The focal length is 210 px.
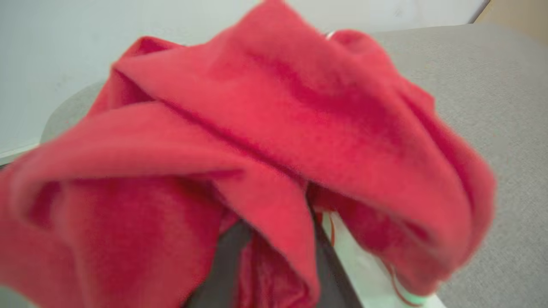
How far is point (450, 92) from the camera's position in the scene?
0.838ft

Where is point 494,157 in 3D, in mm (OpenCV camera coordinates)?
(223, 3, 198)

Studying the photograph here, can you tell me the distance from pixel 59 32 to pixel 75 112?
0.842ft

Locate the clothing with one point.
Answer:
[265,129]

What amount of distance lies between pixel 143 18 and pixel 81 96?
0.789 feet

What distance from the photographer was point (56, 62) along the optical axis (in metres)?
0.352

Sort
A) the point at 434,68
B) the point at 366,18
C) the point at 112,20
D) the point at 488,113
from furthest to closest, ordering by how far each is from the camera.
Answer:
the point at 366,18, the point at 112,20, the point at 434,68, the point at 488,113

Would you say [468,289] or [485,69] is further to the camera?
[485,69]

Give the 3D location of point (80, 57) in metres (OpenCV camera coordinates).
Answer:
(-0.354, -0.180, 0.366)

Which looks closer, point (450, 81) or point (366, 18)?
point (450, 81)

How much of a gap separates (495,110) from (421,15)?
2.006ft

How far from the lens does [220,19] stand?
1.434ft

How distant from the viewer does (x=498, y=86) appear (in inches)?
10.51

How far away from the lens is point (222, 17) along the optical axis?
1.430ft

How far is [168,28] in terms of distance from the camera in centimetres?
40.5

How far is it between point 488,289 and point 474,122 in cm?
17.9

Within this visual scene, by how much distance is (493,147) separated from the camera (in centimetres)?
20.5

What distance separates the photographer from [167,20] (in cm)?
39.2
